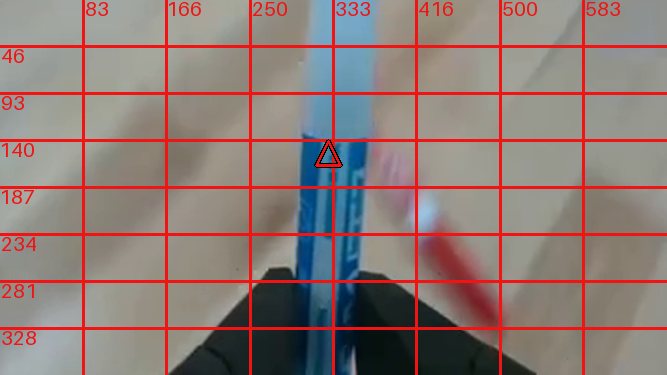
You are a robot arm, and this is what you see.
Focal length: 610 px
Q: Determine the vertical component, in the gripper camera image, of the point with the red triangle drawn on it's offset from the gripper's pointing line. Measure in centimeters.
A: 3.0 centimeters up
